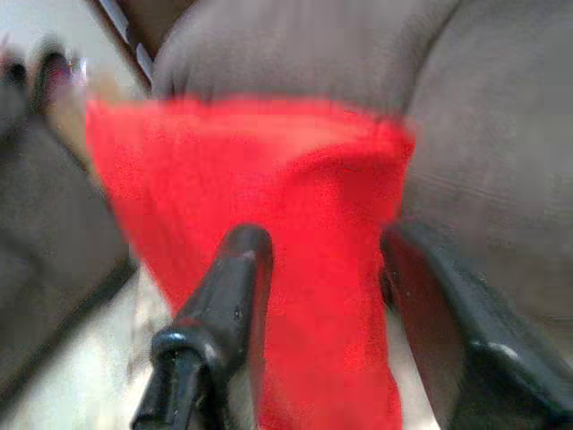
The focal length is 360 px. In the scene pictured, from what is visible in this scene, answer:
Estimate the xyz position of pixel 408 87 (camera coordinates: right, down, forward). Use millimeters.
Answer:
(109, -110, 317)

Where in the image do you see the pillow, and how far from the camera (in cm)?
[269,170], 24.8 cm

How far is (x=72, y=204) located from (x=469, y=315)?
913mm

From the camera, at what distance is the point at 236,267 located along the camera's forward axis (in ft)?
0.23

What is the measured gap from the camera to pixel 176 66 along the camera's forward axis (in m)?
0.37

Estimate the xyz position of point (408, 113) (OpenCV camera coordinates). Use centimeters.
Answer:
(11.1, -8.8, 32.2)

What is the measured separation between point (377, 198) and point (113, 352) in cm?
85.5

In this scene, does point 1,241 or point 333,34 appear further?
point 1,241

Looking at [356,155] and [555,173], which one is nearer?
[356,155]

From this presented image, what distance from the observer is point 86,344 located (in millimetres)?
906

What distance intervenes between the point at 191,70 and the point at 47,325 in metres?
0.74

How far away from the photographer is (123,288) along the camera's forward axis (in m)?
0.92

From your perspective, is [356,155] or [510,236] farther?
[510,236]

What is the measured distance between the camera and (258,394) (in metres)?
0.07

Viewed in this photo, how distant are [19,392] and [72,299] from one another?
0.719 feet

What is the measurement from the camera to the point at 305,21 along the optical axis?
1.042 ft

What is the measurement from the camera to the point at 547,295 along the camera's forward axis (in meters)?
0.33

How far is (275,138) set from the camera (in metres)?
0.25
